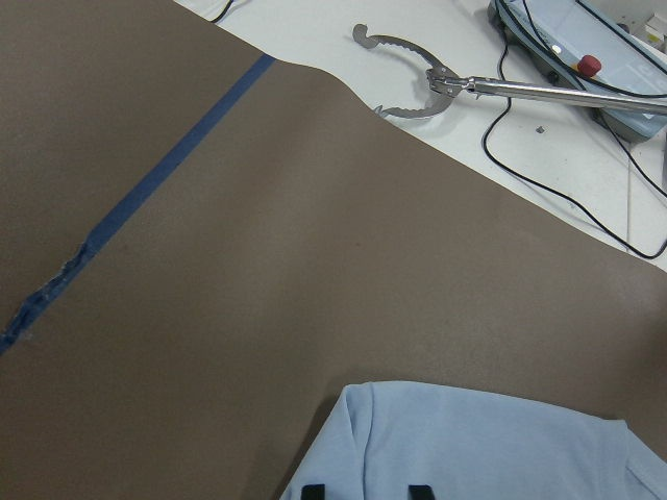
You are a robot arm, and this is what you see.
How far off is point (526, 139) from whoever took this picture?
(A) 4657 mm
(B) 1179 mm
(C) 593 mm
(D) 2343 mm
(C) 593 mm

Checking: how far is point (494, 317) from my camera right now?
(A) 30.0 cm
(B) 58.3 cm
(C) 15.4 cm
(A) 30.0 cm

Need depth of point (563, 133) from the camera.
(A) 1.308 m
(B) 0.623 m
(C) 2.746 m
(B) 0.623 m

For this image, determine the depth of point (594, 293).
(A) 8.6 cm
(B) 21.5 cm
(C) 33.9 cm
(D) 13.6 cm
(C) 33.9 cm

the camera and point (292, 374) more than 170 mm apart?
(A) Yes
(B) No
(A) Yes

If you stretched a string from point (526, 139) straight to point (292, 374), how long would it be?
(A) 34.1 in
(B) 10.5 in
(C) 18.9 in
(C) 18.9 in

